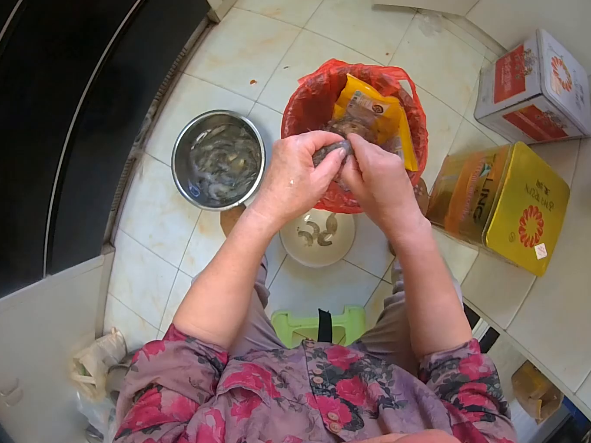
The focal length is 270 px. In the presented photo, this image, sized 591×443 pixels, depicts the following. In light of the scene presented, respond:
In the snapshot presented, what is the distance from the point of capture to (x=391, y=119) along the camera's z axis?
49.1 cm

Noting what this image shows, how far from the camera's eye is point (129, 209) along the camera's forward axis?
83.7 centimetres

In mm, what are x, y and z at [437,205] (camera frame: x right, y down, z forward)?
(413, -45, 699)

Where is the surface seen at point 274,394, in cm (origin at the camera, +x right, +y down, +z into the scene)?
(-2.5, 19.5, 25.5)

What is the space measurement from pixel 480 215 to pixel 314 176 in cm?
39.8

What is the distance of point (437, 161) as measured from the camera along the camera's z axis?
0.745m

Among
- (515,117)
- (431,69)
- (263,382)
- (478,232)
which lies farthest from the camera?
(431,69)

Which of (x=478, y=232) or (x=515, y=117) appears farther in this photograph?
(x=515, y=117)

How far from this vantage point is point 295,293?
0.803 m

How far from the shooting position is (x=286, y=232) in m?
0.797

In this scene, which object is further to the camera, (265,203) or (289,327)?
(289,327)

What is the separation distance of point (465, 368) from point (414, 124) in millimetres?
429

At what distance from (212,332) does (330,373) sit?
158mm

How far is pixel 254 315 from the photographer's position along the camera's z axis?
410 mm

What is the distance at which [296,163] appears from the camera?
264 mm

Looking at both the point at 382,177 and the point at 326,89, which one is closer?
the point at 382,177

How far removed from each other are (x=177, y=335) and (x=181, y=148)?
2.095ft

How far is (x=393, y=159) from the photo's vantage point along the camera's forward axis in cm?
27.0

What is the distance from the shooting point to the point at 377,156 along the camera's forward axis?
10.76 inches

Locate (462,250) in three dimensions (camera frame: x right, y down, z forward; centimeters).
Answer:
(56.6, 10.2, 78.0)

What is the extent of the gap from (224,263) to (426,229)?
0.770 feet

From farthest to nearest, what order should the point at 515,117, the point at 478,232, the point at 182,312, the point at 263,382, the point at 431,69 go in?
the point at 431,69 → the point at 515,117 → the point at 478,232 → the point at 182,312 → the point at 263,382

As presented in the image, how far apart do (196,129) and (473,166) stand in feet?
2.576
